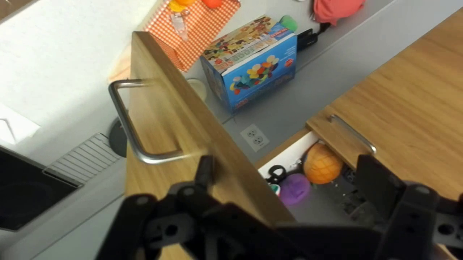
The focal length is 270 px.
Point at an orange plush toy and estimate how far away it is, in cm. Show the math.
Position in the image: (322, 161)
Endpoints: (307, 153), (334, 178)
Apparent size = √((334 - 307)² + (178 - 153)²) = 37 px
True size ≈ 8.2 cm
Depth = focal length · true size / apparent size = 270 · 8.2 / 37 = 59.8 cm
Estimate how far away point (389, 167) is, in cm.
46.4
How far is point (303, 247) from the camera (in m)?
0.085
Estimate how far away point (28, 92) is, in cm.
71.6
